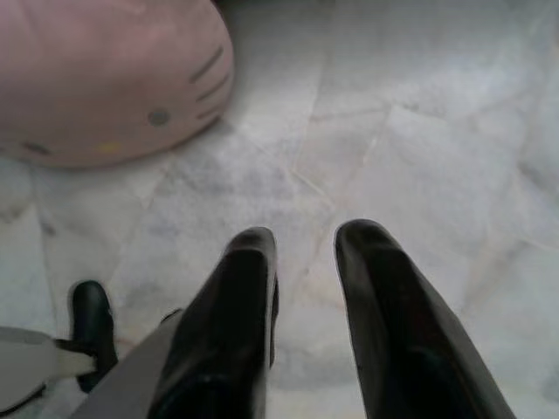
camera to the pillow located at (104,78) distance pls 43.1 cm
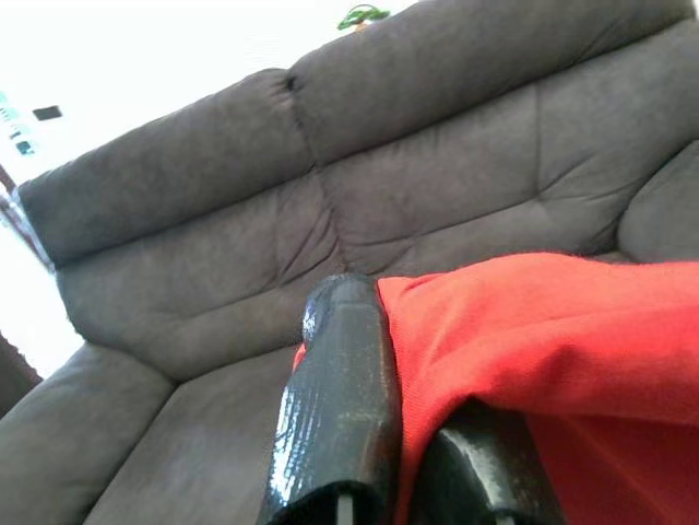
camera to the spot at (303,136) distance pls 85.6 cm
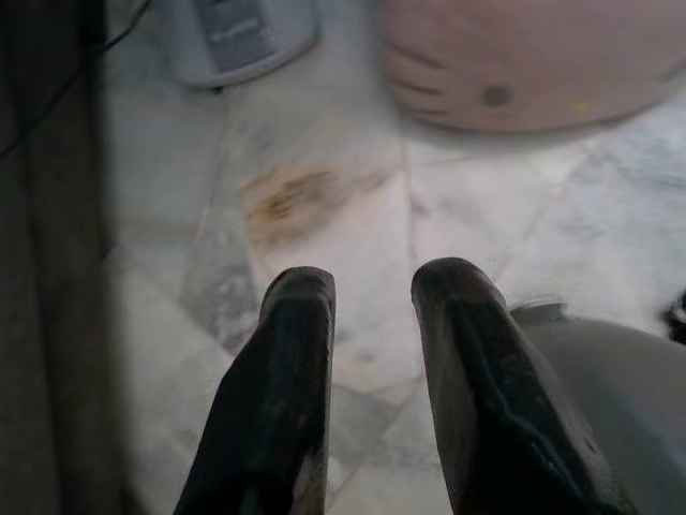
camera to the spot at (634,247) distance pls 57.9 cm
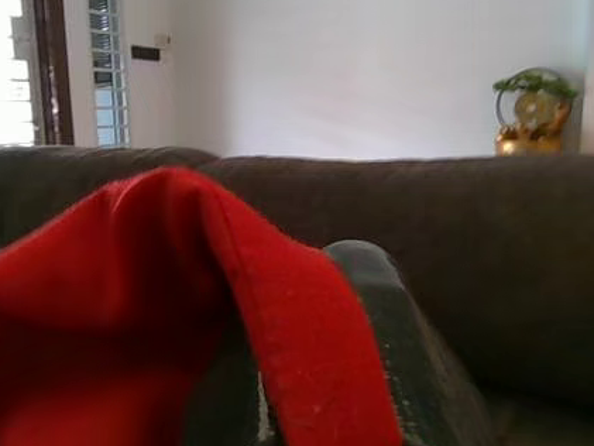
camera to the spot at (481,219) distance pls 49.2 cm
